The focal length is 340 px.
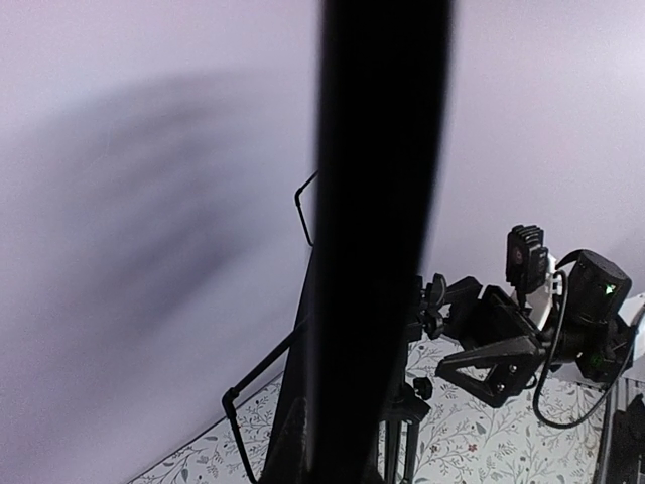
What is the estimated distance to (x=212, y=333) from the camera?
0.604m

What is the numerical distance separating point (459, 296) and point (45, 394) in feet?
1.888

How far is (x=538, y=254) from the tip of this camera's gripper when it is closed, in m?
0.226

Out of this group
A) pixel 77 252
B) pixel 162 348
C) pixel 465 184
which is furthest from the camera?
pixel 465 184

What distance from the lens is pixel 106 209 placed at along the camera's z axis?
0.413m

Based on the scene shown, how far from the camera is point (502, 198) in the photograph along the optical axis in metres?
0.647

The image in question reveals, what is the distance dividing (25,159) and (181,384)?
0.462 meters

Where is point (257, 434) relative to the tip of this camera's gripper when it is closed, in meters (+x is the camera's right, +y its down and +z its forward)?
(-0.125, 0.344, 0.515)

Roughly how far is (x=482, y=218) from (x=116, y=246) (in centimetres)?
69.6

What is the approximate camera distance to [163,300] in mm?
514

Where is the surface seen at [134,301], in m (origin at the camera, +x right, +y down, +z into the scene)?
(-0.286, 0.100, 0.473)

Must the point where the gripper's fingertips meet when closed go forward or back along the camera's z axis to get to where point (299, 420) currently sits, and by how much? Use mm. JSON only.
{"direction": "back", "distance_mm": 17}

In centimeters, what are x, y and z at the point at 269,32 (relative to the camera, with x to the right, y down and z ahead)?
(-9.2, -37.8, 55.3)

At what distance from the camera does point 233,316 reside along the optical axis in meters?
0.636

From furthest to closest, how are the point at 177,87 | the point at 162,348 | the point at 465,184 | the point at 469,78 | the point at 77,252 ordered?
the point at 465,184
the point at 469,78
the point at 162,348
the point at 177,87
the point at 77,252

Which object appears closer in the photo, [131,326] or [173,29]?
[173,29]

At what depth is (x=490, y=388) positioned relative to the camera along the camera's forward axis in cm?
24.2

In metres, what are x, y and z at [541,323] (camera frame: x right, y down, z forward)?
(0.195, 0.075, 0.252)

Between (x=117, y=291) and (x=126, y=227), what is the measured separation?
0.323 ft

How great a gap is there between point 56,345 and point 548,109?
35.95 inches

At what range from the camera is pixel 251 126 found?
0.580 meters

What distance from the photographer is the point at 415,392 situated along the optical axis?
0.302 meters

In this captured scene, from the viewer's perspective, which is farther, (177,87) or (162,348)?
(162,348)

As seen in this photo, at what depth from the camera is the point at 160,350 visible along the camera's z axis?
52.2 cm

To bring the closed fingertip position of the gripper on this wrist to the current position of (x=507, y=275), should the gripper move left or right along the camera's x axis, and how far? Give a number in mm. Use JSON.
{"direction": "right", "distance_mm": 165}

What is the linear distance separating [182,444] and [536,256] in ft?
2.296
